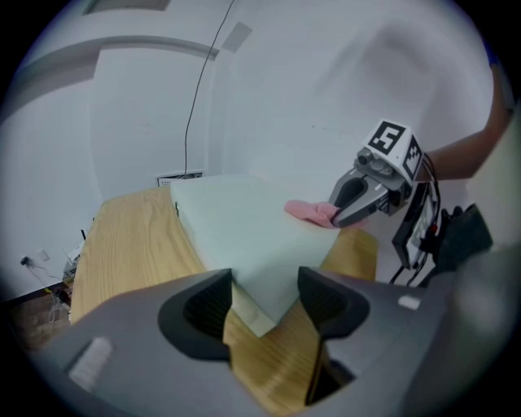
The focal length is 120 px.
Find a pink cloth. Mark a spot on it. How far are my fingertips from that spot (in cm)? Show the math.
Where the fingertips would meet: pixel (271, 264), depth: about 11.0 cm
Pink cloth: pixel (319, 213), depth: about 19.2 cm
Forward = object depth - fingertip depth = 19.2 - 11.0 = 8.2 cm
Right of the fingertips: about 8.5 cm
Down from the fingertips: about -4.4 cm
Distance = sqrt(forward^2 + right^2 + down^2) = sqrt(8.2^2 + 8.5^2 + (-4.4)^2) = 12.6 cm
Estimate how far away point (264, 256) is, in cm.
11.0
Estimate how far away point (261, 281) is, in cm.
9.4
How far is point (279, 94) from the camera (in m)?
0.379
